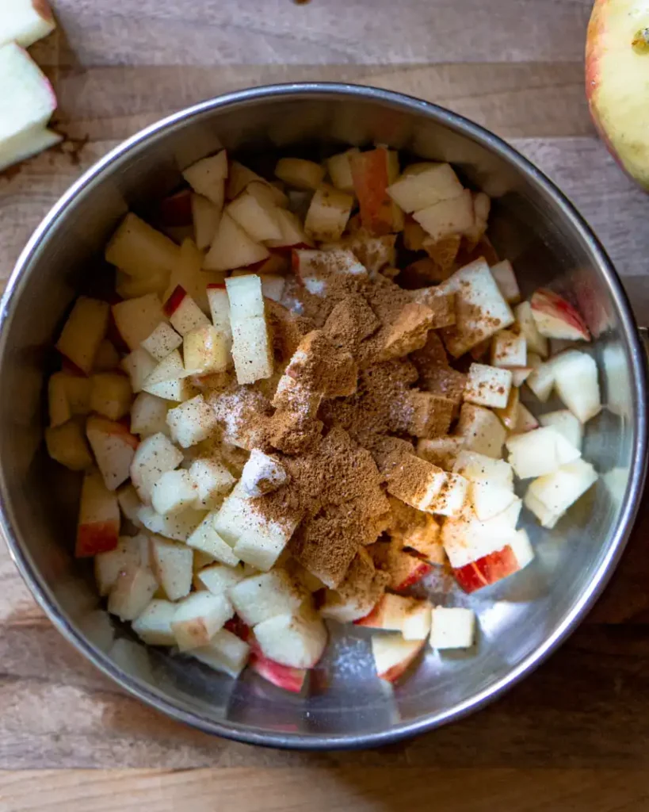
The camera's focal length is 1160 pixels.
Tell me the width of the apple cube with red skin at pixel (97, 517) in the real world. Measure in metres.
approximately 0.013 m
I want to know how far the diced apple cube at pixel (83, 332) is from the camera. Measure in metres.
approximately 0.385 m
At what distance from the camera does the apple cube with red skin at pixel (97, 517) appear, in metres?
approximately 0.385 m
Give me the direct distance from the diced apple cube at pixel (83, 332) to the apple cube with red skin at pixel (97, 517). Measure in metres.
approximately 0.062 m
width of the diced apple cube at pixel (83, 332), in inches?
approximately 0.5 in
